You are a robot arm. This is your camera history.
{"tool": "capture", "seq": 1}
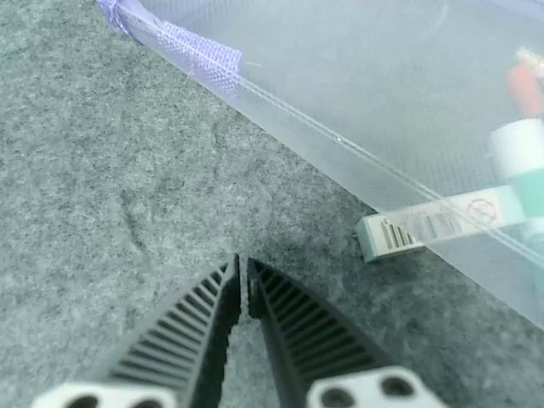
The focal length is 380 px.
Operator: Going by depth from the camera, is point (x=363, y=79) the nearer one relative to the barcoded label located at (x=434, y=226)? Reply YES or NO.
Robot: NO
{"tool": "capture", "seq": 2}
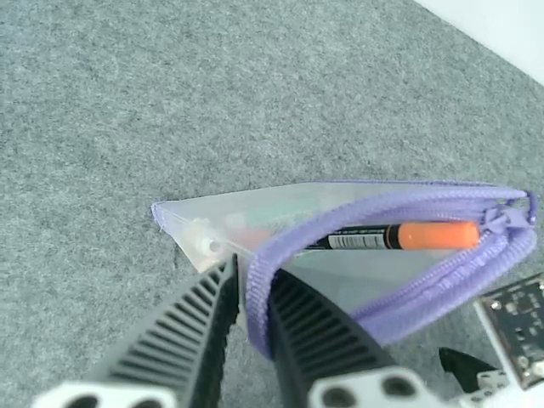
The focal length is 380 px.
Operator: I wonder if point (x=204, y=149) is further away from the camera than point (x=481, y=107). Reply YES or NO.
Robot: NO
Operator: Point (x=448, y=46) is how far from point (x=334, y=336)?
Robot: 42.2 cm
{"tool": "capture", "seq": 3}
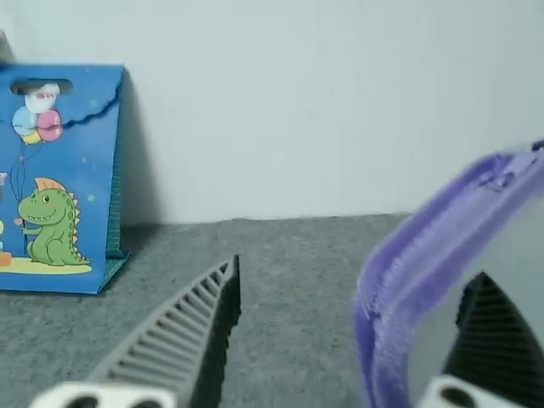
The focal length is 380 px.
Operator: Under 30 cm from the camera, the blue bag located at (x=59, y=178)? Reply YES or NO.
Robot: NO
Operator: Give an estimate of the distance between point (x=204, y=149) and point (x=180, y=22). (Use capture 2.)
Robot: 11.9 cm
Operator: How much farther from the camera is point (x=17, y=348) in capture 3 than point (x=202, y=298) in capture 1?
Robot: 24.5 cm
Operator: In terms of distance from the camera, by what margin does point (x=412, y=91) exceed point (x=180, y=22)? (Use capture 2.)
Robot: 5.2 cm
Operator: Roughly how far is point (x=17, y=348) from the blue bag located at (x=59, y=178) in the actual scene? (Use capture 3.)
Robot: 17.3 cm
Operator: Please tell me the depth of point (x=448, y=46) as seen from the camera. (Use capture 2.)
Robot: 41.9 cm
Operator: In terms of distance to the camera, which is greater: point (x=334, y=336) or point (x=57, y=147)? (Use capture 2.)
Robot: point (x=57, y=147)
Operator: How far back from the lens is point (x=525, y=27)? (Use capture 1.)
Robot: 18.4 cm
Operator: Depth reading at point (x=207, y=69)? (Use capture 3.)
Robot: 43.8 cm
